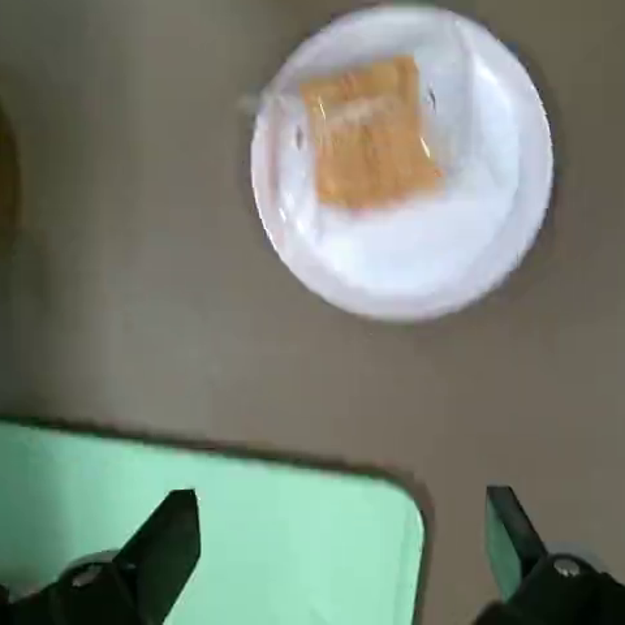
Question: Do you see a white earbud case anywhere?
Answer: no

Question: Locate a white plate and estimate the distance from the camera (centimeters).
Answer: (x=477, y=248), 32.2 cm

